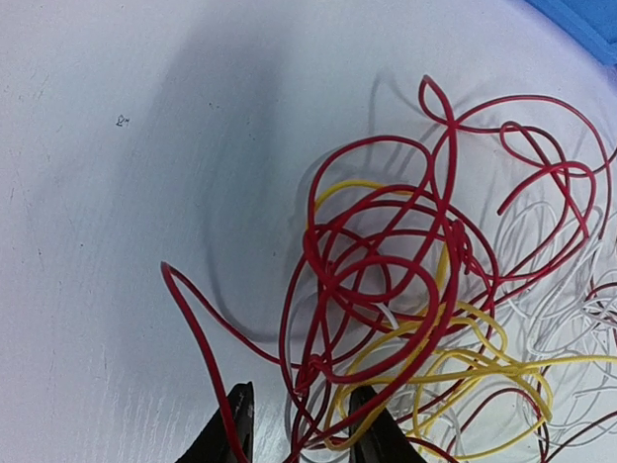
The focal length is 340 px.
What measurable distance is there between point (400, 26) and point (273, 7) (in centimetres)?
5.1

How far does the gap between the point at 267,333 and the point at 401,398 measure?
58 mm

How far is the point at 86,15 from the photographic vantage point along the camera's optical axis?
0.10m

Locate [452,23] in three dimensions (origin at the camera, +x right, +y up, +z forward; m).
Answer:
(0.063, 0.090, 0.119)

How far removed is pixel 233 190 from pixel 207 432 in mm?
72

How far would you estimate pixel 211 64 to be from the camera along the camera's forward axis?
0.342 feet

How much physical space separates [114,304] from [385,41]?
0.14 m

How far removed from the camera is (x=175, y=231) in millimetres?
104

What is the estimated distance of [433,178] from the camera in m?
0.12

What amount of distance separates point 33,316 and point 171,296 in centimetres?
6.0

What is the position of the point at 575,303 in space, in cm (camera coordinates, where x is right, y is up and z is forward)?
(13.8, -3.7, 13.3)

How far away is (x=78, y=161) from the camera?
0.10 metres

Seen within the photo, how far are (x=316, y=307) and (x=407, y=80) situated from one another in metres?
0.09

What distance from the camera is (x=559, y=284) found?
0.13 m

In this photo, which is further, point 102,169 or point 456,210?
point 456,210

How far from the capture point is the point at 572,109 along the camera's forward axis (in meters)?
0.13

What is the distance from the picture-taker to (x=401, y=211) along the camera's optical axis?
0.12 metres

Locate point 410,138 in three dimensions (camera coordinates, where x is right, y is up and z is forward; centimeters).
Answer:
(3.7, 3.4, 11.6)

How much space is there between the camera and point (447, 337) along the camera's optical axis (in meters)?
0.12
